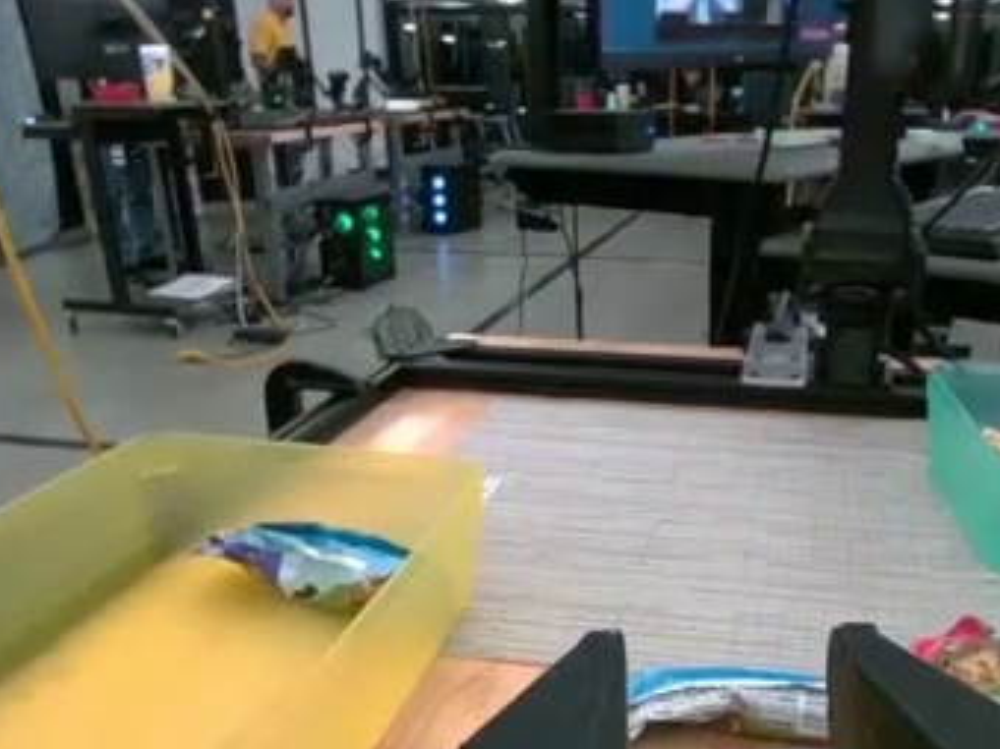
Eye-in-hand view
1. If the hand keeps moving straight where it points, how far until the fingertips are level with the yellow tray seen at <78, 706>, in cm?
23.7 centimeters or so.
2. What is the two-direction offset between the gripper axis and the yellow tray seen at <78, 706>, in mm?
It's 238 millimeters left and 160 millimeters down.
